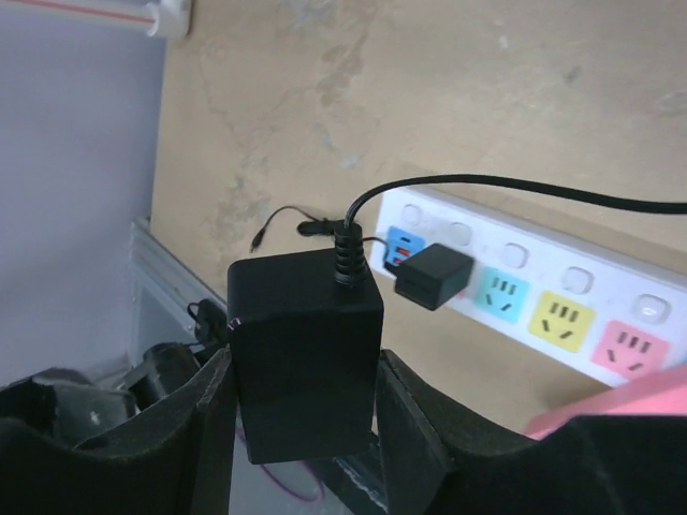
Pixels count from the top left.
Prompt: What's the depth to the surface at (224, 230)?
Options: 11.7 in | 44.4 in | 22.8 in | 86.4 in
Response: 22.8 in

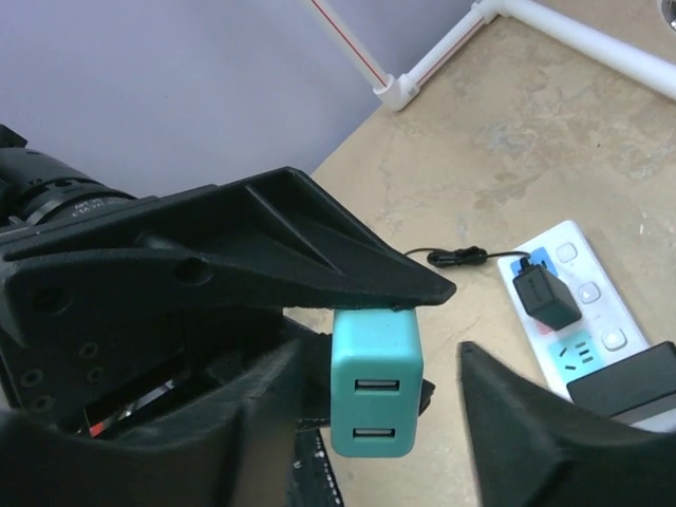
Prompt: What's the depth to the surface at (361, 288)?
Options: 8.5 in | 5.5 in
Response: 5.5 in

